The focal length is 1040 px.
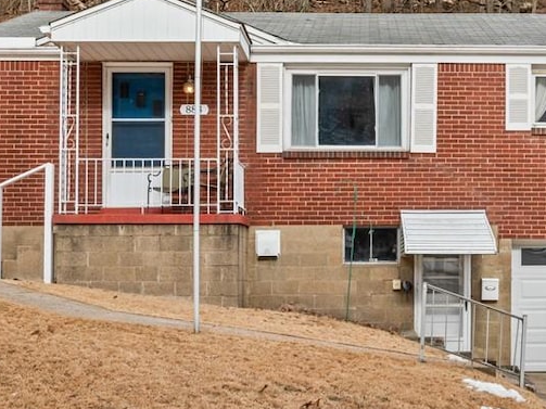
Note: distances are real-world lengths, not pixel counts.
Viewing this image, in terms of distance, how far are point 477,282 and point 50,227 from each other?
6193 millimetres

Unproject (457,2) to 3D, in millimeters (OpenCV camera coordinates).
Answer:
(5487, -6007, 30590)

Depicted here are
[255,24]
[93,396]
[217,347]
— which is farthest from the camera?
[255,24]

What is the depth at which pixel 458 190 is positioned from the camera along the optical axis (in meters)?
15.4

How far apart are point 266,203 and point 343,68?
2.30 m

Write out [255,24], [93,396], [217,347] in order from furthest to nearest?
[255,24]
[217,347]
[93,396]

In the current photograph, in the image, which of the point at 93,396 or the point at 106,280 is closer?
the point at 93,396

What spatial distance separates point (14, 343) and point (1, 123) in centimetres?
609

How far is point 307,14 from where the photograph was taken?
18653mm

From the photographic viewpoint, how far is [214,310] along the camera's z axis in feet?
43.6

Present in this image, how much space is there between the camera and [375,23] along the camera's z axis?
17521 mm

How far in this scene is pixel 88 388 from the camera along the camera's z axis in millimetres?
9006

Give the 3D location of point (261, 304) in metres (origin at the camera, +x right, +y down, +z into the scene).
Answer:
(-0.17, 1.44, 15.17)

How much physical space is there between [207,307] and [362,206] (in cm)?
310

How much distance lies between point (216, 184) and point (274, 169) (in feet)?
2.93

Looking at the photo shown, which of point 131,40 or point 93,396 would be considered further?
point 131,40

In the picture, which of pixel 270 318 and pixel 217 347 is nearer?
pixel 217 347

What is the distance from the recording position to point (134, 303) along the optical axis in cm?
1279

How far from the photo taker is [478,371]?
1164 cm

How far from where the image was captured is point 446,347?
598 inches

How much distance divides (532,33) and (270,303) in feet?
19.7

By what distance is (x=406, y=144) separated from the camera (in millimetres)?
15441

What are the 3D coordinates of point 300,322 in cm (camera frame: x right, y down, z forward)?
(36, 154, 1366)
